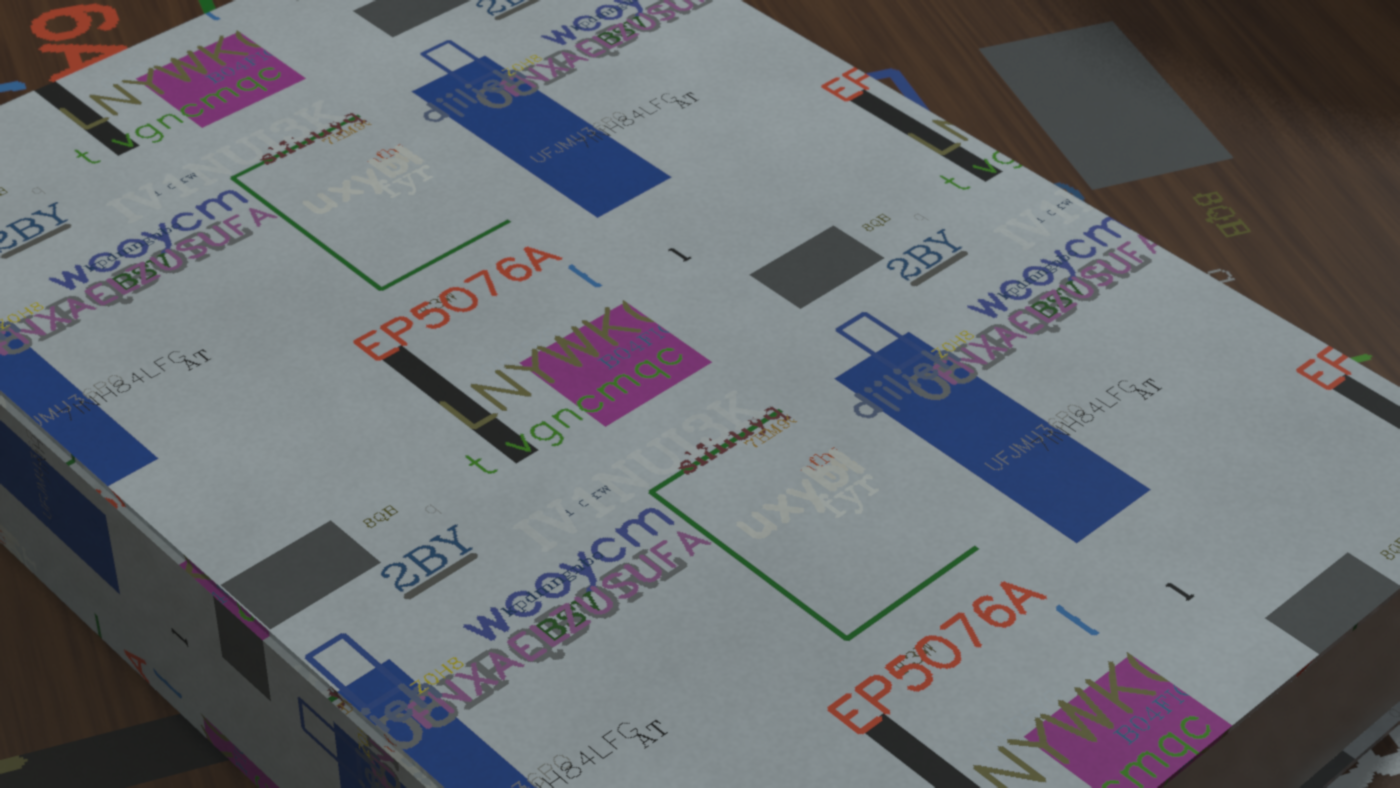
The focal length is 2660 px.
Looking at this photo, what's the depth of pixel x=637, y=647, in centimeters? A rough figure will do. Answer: 31
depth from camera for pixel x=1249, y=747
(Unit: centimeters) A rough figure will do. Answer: 32
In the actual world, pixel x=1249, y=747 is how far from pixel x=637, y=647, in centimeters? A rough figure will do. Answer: 8
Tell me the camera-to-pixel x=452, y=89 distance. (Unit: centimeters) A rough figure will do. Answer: 40
